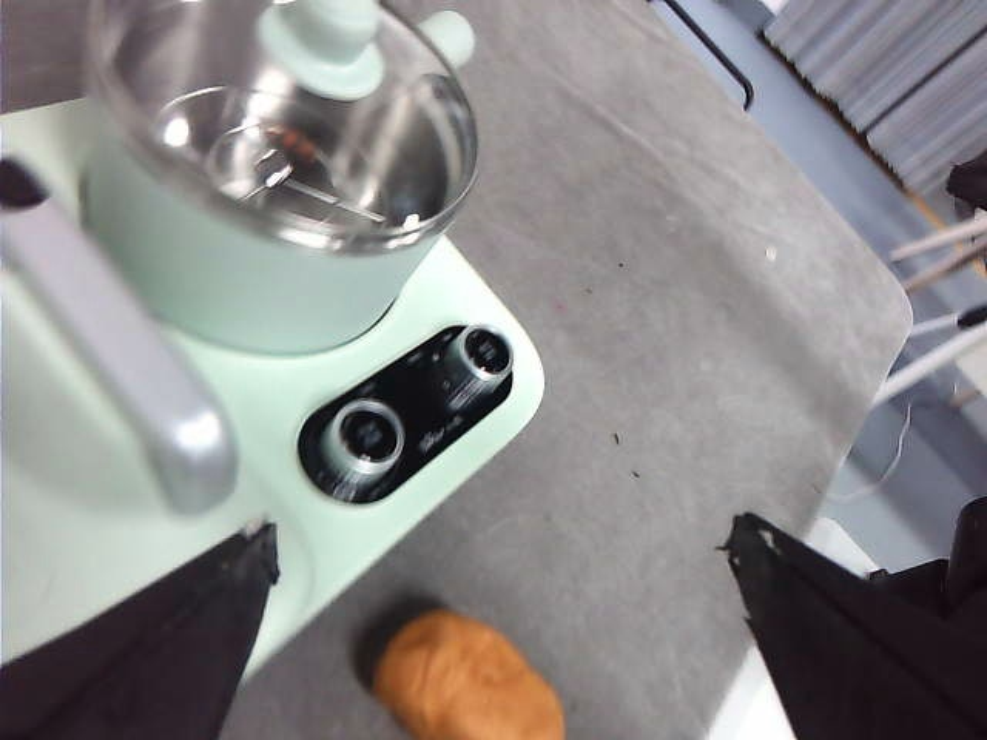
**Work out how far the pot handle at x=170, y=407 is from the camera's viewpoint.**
About 22.3 centimeters.

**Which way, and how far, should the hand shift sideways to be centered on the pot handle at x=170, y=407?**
Left: 10.7 centimeters.

